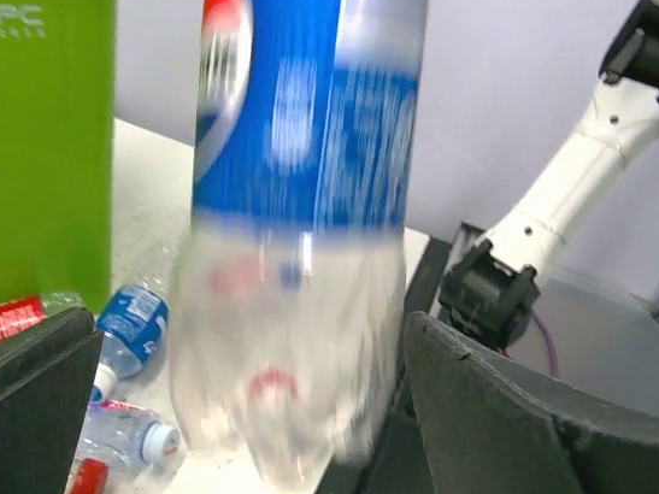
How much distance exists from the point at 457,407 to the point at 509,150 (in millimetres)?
722

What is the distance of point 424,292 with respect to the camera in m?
0.71

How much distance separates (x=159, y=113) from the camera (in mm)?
949

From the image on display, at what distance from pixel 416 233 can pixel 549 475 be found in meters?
0.76

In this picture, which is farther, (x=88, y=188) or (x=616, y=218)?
(x=616, y=218)

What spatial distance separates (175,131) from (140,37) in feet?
0.56

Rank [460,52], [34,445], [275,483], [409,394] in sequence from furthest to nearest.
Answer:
[460,52]
[409,394]
[275,483]
[34,445]

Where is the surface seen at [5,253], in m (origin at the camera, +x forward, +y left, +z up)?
(0.435, 0.291, -0.005)

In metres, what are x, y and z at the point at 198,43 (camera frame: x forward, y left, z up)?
(0.855, 0.220, 0.339)

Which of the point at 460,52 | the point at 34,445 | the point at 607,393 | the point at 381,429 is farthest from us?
the point at 460,52

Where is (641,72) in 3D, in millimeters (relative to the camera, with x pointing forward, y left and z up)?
(470, -258, 145)

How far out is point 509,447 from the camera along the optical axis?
8.6 centimetres

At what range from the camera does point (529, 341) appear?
2.208 feet

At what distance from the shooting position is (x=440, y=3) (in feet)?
2.33

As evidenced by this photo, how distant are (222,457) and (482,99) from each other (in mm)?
580

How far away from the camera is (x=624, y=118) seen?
18.90 inches

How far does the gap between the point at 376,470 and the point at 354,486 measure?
0.089 ft

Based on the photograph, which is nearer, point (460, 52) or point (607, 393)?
point (607, 393)

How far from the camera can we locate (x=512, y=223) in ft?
1.68

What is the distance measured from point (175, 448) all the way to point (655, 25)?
0.52 meters

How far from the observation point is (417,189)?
85.0 cm

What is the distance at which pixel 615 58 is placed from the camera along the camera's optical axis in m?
0.47

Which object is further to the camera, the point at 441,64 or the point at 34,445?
the point at 441,64
